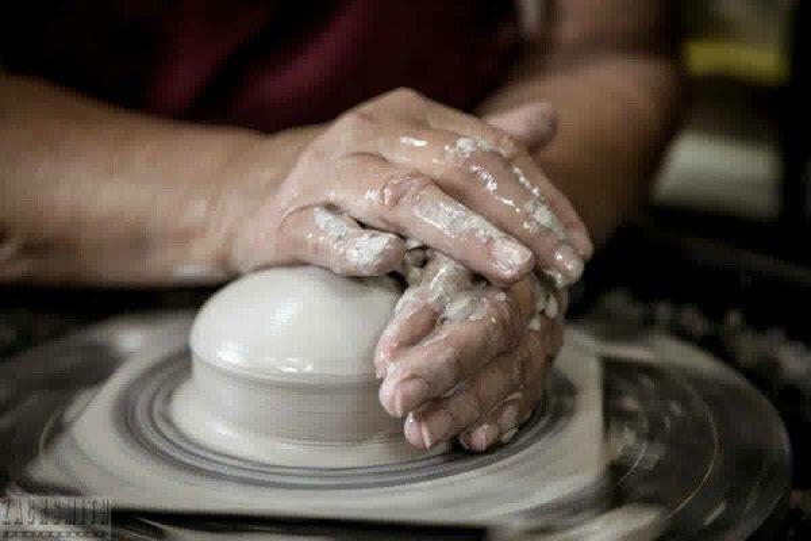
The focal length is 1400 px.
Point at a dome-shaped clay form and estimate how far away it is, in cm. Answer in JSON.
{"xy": [291, 372], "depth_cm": 72.1}
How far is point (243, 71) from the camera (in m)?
1.080
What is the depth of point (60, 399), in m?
0.812
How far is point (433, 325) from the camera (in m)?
0.704
